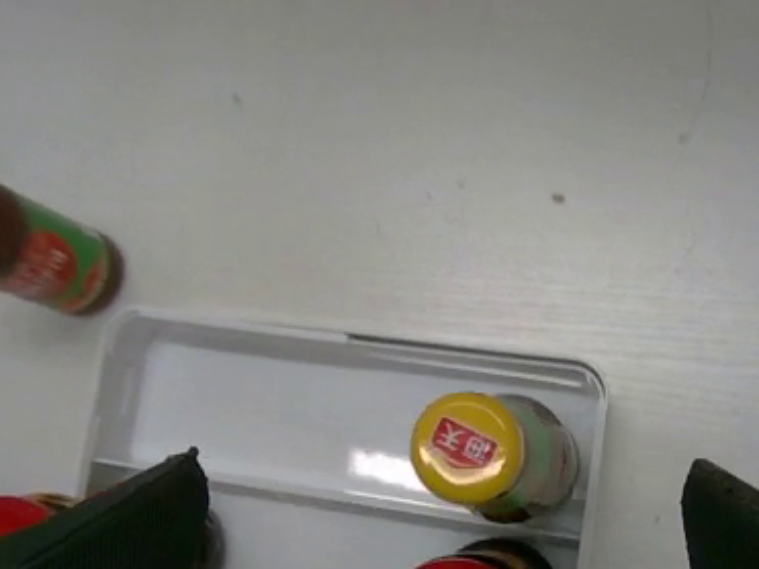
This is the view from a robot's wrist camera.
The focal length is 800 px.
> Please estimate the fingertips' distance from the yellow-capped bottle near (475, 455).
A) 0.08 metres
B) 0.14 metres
A
